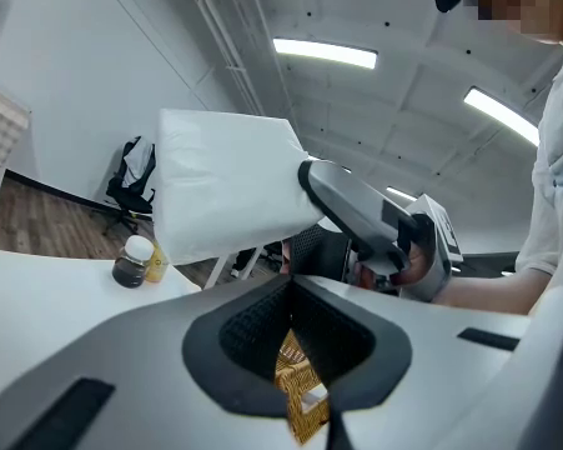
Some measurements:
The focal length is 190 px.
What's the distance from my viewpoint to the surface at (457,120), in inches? 77.4 inches or so.
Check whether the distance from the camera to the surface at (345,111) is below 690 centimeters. Yes
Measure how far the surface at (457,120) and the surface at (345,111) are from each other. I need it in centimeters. About 209.6 centimeters.
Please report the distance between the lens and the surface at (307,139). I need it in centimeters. It's 497.7 centimeters away.
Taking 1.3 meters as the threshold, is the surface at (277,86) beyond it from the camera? Yes
